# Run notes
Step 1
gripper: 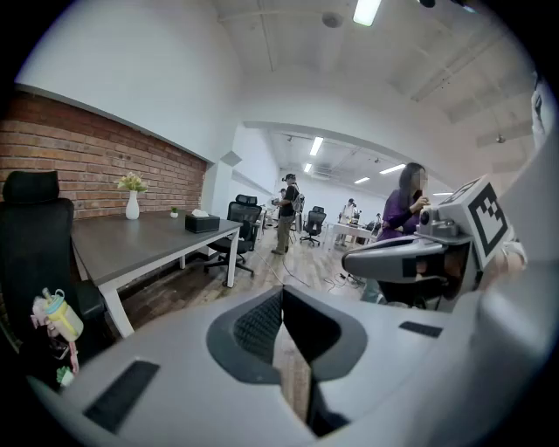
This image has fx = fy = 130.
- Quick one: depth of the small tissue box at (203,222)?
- 76 centimeters
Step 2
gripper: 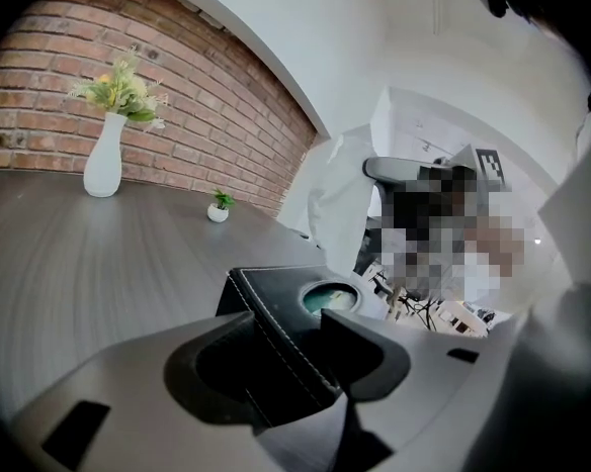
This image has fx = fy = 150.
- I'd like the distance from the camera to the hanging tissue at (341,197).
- 18 centimeters
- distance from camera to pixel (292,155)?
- 100 centimeters
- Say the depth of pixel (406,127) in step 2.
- 218 centimeters
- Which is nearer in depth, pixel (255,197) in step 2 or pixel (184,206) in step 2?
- pixel (184,206) in step 2
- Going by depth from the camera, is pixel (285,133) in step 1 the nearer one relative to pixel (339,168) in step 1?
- yes
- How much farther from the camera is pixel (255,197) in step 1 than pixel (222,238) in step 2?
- 171 centimeters
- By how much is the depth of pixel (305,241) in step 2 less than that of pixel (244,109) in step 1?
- 86 centimeters
